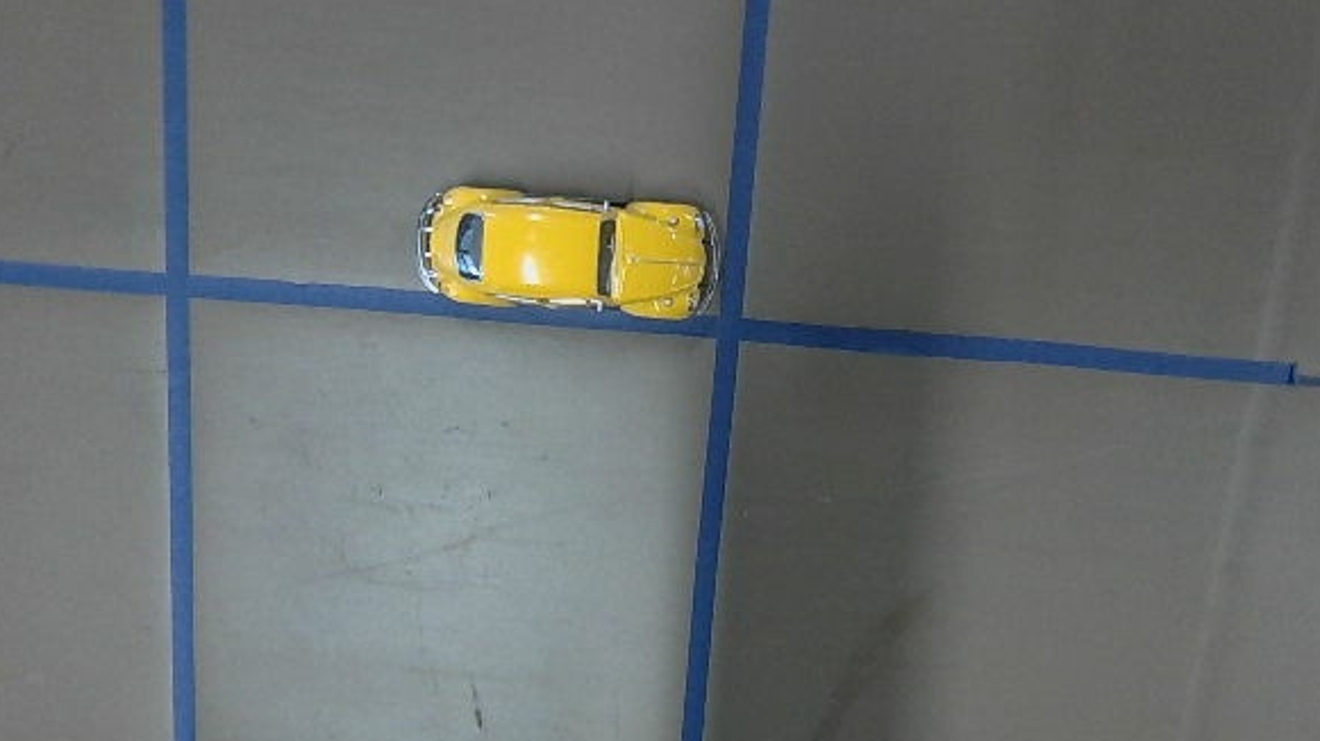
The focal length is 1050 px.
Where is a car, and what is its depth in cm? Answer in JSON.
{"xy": [498, 248], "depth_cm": 41.9}
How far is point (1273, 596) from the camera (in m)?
0.498
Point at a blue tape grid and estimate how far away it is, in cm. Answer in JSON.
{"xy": [180, 285], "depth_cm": 46.1}
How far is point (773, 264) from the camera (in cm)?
46.3
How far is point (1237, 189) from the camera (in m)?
0.457
